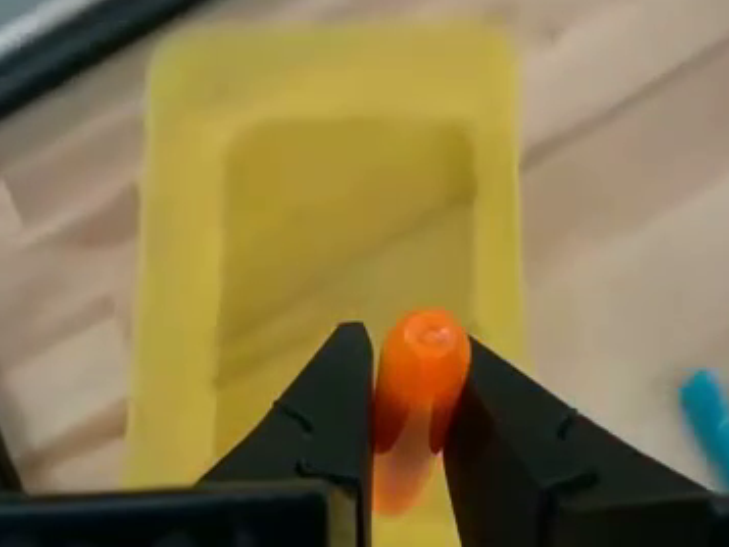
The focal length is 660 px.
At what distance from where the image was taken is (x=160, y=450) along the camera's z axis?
275mm

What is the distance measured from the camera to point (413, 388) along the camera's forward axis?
3.26 inches

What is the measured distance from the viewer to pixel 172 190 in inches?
11.28

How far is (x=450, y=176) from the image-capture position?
0.279 meters

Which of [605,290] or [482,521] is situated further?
[605,290]

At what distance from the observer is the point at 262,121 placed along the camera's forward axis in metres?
0.288

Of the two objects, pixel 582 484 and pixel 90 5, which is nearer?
pixel 582 484

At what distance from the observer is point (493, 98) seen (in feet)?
0.923

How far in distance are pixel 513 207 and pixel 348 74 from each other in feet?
0.303

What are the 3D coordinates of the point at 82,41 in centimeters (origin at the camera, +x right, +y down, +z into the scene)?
(-12.5, -10.2, 28.4)

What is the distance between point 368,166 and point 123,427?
0.151 m

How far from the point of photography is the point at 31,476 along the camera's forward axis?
278 mm

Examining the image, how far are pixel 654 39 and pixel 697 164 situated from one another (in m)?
0.057

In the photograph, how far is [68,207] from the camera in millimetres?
290

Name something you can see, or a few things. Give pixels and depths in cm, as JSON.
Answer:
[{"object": "yellow bin", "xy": [331, 176], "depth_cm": 28.3}, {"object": "orange marker", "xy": [413, 376], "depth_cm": 8.2}]

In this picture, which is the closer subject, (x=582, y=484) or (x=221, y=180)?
(x=582, y=484)

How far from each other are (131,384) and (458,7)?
0.709 ft

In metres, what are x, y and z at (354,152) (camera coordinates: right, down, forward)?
(-0.005, -0.052, 0.283)
